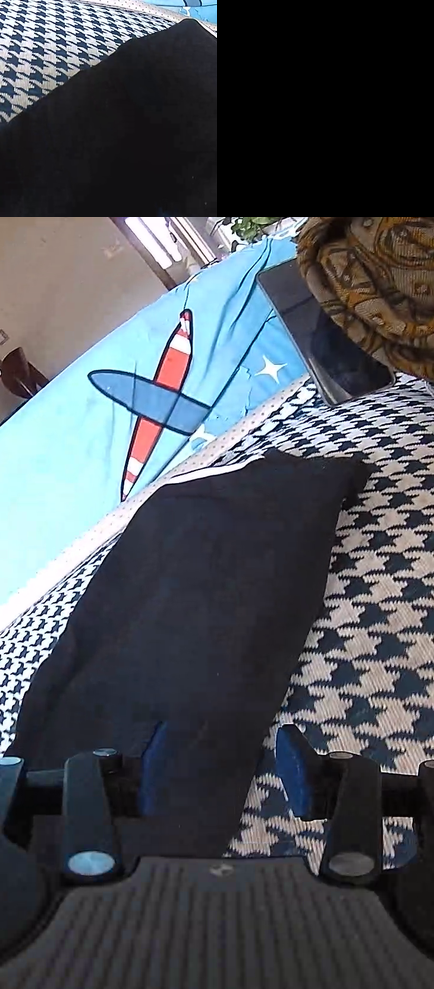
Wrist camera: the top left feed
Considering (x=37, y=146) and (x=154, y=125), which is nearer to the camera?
(x=37, y=146)

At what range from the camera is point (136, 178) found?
0.641 feet

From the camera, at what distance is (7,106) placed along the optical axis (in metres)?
0.224

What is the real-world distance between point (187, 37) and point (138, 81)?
14.3 cm

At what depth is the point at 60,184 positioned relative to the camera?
0.173 m

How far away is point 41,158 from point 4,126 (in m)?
0.036

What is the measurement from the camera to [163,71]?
0.950 feet

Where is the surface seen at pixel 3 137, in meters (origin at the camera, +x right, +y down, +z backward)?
(-0.072, 0.019, -0.182)

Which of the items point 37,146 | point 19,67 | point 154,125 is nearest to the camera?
point 37,146

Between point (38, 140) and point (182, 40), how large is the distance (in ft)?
0.783

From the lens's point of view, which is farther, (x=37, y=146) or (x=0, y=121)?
(x=0, y=121)

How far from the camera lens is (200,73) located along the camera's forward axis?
312 millimetres

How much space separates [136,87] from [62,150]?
0.326 feet

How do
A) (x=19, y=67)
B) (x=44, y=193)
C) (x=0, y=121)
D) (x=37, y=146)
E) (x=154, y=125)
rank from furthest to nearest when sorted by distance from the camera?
(x=19, y=67), (x=154, y=125), (x=0, y=121), (x=37, y=146), (x=44, y=193)

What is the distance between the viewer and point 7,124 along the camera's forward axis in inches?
7.54

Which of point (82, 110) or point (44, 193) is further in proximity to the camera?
point (82, 110)

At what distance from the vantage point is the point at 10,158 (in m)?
0.173

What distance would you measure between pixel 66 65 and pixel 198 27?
23.1 cm

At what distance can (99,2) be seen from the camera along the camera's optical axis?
0.445 meters

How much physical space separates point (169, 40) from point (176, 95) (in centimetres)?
9.5

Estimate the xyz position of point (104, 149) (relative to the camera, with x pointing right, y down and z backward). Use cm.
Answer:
(-0.3, 3.0, -20.8)

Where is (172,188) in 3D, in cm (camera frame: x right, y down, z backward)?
(4.8, 5.7, -19.7)

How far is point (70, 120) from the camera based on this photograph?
8.55 inches
